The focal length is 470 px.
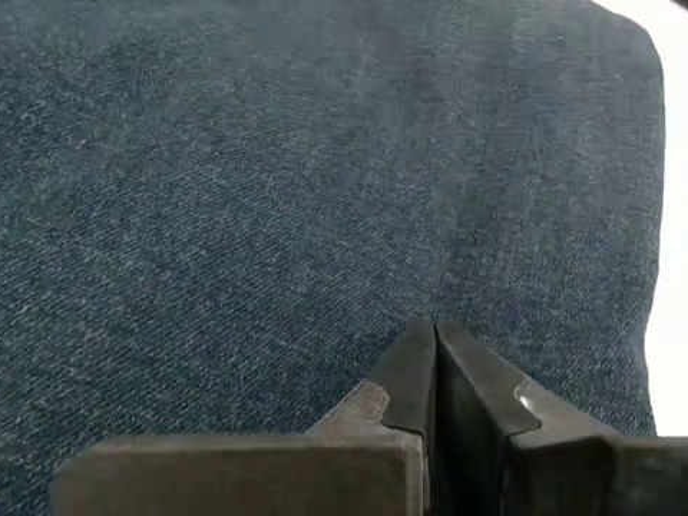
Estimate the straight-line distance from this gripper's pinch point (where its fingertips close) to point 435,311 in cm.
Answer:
1.0

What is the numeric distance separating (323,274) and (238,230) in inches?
0.97

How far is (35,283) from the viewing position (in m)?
0.108

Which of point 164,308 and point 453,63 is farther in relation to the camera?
point 453,63

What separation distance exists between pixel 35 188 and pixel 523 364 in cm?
12.7

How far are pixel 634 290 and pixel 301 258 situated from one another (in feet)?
0.300

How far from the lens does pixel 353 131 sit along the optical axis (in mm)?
145

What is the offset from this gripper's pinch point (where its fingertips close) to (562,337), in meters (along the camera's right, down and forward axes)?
(0.035, 0.000, 0.005)

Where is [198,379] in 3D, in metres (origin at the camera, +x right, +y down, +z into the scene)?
(-0.031, 0.026, 0.101)

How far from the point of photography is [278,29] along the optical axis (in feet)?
0.543

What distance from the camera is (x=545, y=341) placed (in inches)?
4.42

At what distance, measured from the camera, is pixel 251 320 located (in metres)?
0.109

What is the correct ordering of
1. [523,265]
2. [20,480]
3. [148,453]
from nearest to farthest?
[148,453]
[20,480]
[523,265]

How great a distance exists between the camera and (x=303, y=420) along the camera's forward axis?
9.8cm

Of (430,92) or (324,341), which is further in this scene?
(430,92)

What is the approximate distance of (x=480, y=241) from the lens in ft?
0.419

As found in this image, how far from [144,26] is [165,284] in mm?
93

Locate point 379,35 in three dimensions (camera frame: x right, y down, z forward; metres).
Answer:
(0.013, -0.083, 0.172)

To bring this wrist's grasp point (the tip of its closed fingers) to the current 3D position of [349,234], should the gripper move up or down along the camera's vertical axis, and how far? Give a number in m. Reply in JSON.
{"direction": "up", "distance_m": 0.026}

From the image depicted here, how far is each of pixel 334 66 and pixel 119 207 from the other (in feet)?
0.274

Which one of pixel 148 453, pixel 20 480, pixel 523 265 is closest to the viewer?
pixel 148 453

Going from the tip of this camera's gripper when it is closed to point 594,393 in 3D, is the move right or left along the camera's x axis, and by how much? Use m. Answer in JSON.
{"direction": "right", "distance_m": 0.040}

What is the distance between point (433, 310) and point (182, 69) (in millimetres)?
106

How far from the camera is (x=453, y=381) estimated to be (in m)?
0.080

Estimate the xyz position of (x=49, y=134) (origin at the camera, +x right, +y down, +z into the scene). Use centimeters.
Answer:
(-7.7, -3.3, 12.9)

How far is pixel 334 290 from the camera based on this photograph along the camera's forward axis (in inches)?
4.55

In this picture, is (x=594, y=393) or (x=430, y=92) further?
(x=430, y=92)
